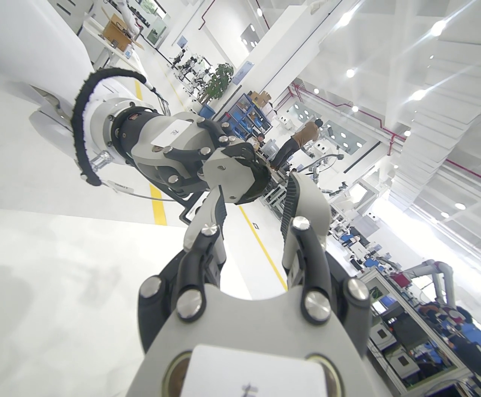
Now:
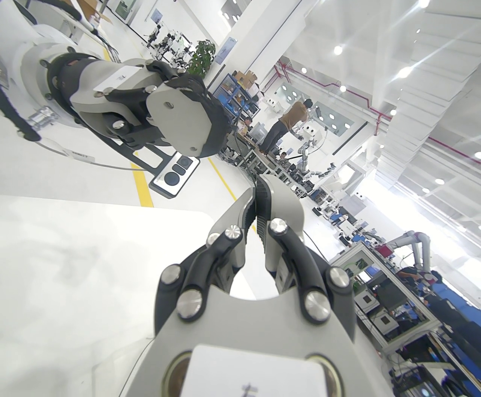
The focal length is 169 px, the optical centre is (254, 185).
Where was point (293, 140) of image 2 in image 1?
[303, 156]
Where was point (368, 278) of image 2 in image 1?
[383, 309]
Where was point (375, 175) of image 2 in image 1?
[389, 196]
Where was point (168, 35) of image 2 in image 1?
[191, 58]
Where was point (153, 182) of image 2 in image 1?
[185, 216]
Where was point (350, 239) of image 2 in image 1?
[362, 263]
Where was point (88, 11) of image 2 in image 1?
[125, 42]
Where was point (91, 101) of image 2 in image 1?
[150, 156]
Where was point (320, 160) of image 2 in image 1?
[331, 178]
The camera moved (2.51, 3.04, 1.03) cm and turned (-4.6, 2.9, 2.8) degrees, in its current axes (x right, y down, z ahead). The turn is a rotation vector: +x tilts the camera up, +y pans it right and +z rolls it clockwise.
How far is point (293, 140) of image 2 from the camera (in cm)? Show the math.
Same point in image 1: (303, 156)
Lens distortion: small
With the camera's turn undone = (303, 156) rotated by (4.6, -2.9, -2.8) degrees = (293, 140)
Parallax in x = 293 - 293 = 0 px, too small to triangulate
Estimated depth ~ 467.0 cm
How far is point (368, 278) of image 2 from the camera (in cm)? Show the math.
Same point in image 1: (383, 309)
Lens distortion: small
With the camera's turn undone = (383, 309) rotated by (4.6, -2.9, -2.8) degrees = (369, 280)
Parallax in y = 280 - 278 = 2 px, too small to triangulate
Estimated depth ~ 293.7 cm
